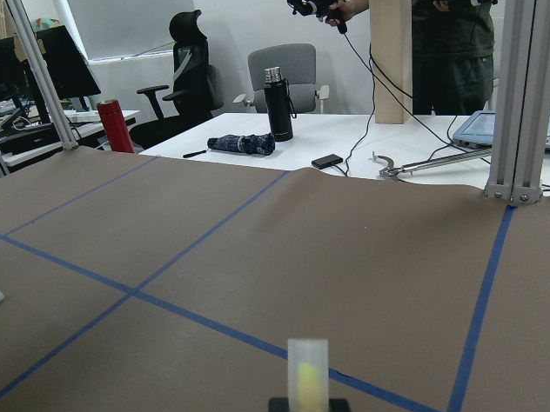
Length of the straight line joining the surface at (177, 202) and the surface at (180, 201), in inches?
Roughly 0.3 in.

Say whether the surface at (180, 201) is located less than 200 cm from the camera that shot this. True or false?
True

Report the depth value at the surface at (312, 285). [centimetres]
49.1 cm from the camera.

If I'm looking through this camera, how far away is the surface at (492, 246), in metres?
Looks like 0.500 m.

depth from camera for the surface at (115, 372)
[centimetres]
Estimated at 42.1 cm.

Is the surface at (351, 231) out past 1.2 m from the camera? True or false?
False

